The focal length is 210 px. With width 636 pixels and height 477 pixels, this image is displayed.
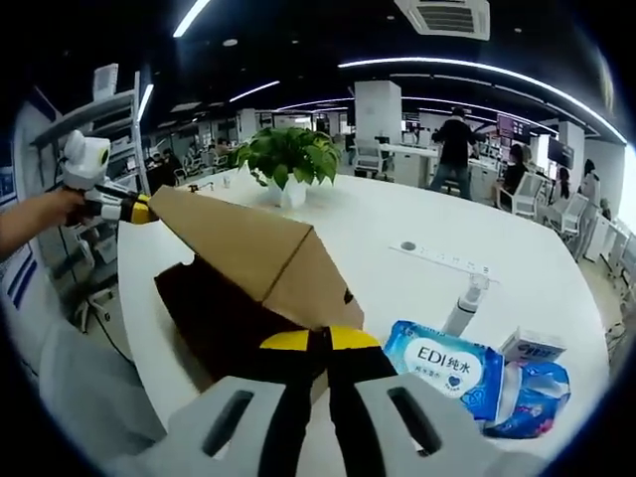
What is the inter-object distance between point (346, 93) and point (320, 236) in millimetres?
6180

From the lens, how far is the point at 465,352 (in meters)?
0.18

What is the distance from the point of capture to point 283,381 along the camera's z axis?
0.06 metres

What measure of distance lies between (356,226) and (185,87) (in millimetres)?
5658

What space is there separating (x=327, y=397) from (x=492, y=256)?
51.4cm

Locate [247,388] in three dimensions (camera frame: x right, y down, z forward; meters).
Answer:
(-0.023, 0.051, 0.053)

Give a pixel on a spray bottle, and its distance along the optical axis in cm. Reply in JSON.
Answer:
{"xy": [464, 305], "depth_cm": 20.1}

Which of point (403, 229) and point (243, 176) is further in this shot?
point (243, 176)

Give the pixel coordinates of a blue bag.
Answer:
[538, 393]

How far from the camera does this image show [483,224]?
0.58 meters

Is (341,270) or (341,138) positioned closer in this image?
(341,270)

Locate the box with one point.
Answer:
(225,318)

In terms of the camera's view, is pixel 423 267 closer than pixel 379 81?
Yes

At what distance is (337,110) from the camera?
5.47m

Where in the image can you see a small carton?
(531, 345)

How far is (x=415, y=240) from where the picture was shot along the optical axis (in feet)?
1.66

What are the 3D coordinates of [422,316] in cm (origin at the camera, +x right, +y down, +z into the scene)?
(17.1, 13.4, 29.5)

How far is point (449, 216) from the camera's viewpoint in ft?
2.10

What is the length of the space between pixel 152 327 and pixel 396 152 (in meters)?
3.28

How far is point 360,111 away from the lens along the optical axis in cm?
493.9

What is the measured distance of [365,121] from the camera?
4986 millimetres
